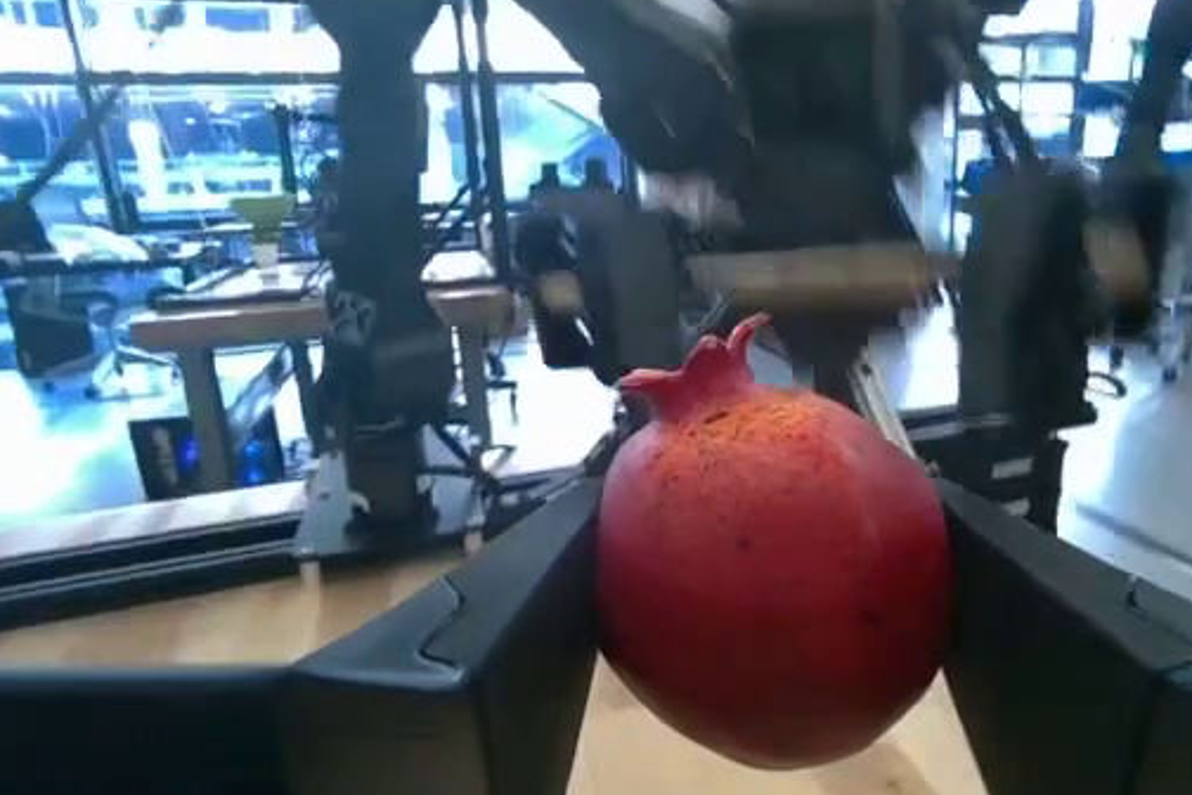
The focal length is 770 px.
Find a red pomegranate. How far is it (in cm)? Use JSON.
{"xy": [769, 573], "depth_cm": 8.2}
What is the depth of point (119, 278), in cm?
330.8
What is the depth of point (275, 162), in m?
3.498
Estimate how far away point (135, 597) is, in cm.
49.4
